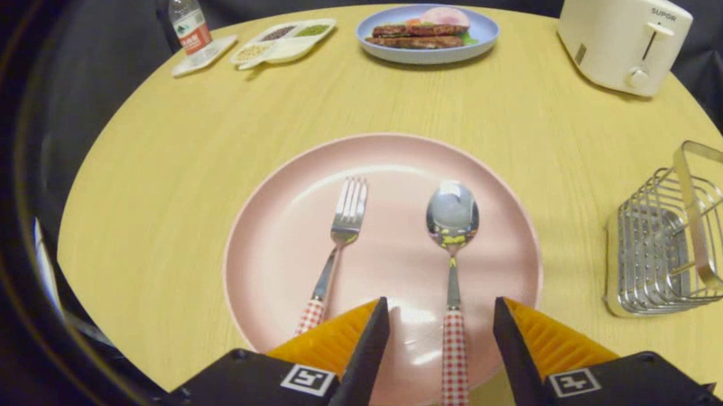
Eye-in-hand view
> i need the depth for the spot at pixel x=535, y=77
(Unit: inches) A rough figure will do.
11 in from the camera.
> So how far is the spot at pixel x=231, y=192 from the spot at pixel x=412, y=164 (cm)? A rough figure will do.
Around 17 cm.
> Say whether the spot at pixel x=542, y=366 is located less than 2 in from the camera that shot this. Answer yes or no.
no
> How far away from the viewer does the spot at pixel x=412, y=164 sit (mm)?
Its depth is about 217 mm.
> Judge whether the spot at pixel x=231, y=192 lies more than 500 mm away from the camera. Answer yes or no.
no
